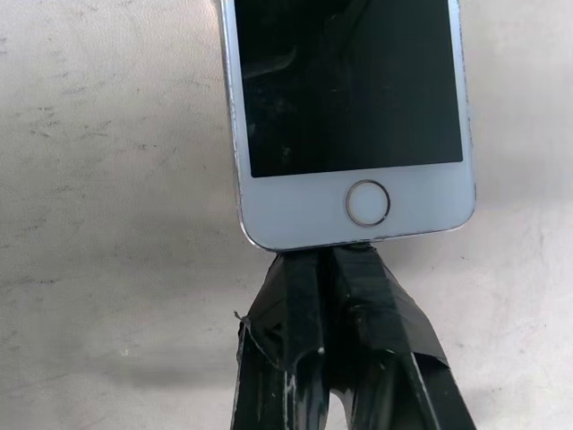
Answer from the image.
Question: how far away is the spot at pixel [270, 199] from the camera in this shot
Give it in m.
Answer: About 0.077 meters

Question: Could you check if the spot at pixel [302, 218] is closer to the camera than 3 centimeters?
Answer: No

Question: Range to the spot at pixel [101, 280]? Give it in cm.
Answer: About 9.3 centimeters

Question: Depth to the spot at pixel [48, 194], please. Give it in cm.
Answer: About 8.7 centimeters

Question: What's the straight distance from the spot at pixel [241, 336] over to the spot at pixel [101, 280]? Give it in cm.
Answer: About 4.8 centimeters

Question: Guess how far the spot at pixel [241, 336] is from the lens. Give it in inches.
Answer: About 2.6 inches

